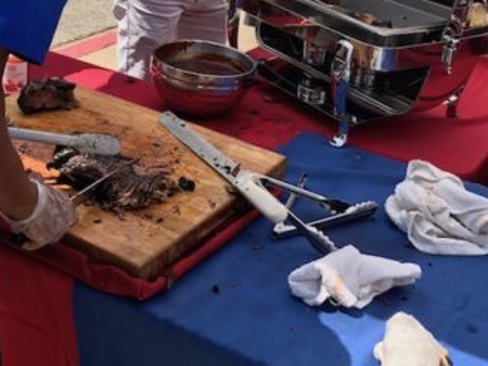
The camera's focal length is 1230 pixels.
| camera depth of the chafing dish at pixel [368, 20] | 2.49 meters |
| deeper of point [158, 6] and point [441, 191] | point [158, 6] |
| real distance the crumpled white towel at pixel [348, 278] to the chafing dish at pixel [368, 20] | 0.75 meters |
